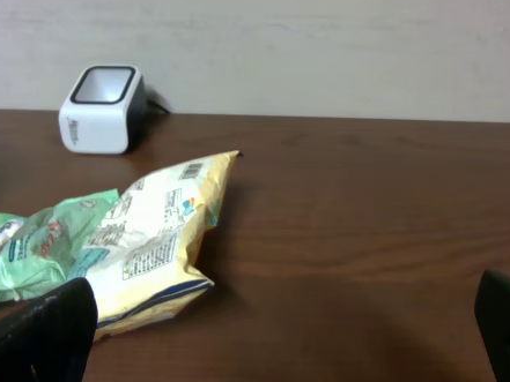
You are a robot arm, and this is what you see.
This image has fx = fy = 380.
1. Work out how far left or right the green pouch @ 30,268 is from the claw.
Left: 7.2 inches.
2. How far should the end effector advance along its axis to be level with the green pouch @ 30,268?
Roughly 5.8 inches.
